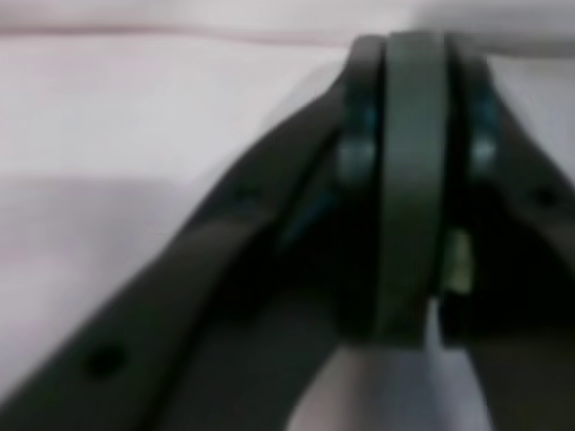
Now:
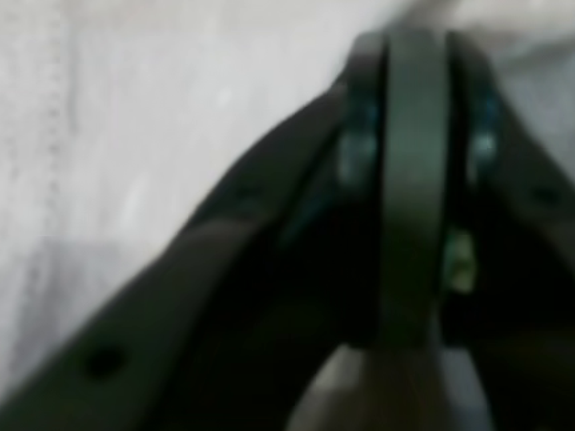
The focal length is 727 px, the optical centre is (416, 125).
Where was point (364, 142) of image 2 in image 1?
on the gripper
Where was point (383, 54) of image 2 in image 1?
on the gripper
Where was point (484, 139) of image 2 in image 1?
on the gripper
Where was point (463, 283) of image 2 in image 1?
on the gripper
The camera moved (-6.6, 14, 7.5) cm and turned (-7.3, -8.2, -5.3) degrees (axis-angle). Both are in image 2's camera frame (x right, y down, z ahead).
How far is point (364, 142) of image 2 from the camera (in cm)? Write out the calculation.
In image 1: it moves with the camera, so can't triangulate
Estimated depth ≈ 9.5 cm
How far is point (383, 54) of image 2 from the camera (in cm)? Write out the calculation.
In image 1: it moves with the camera, so can't triangulate
Estimated depth ≈ 10.7 cm
